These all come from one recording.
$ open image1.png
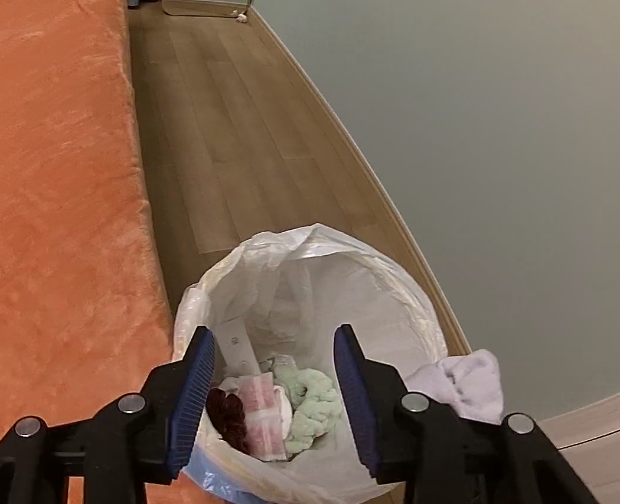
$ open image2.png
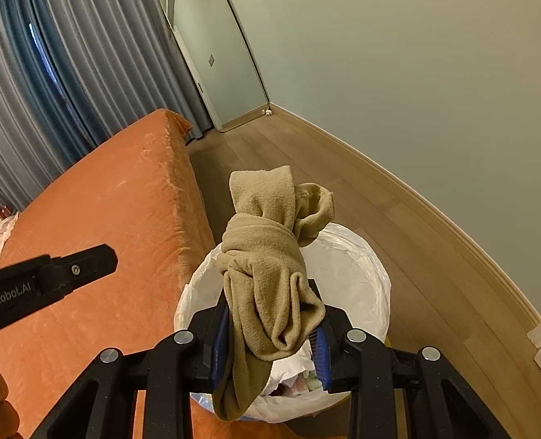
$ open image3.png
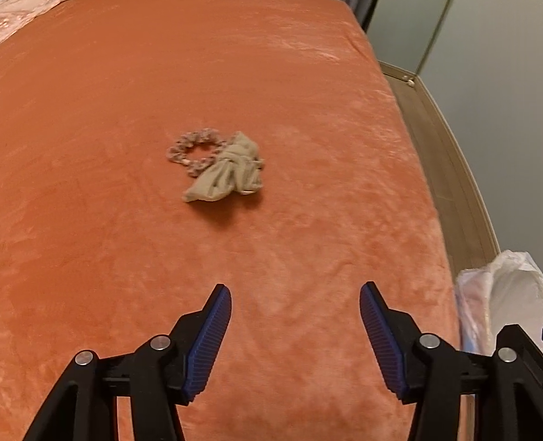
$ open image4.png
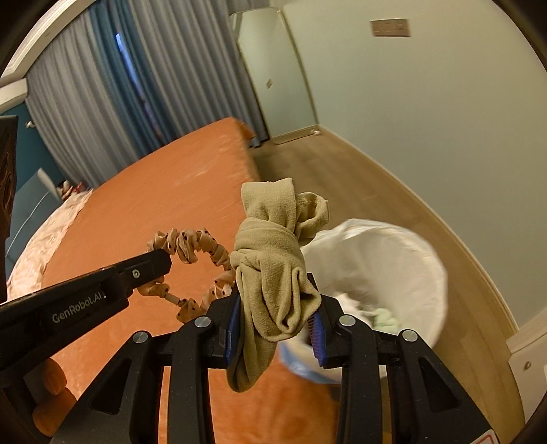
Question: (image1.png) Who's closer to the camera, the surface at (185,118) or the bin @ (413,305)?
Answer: The bin @ (413,305)

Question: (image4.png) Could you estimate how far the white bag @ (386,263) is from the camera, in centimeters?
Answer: Around 35.0cm

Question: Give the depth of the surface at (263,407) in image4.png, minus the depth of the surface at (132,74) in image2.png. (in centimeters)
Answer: -125.8cm

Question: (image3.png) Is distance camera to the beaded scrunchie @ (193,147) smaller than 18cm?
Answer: No

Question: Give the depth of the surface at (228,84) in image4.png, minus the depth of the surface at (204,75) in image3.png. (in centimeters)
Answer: 108.8cm

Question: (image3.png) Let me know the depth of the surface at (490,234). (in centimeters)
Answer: Around 97.4cm

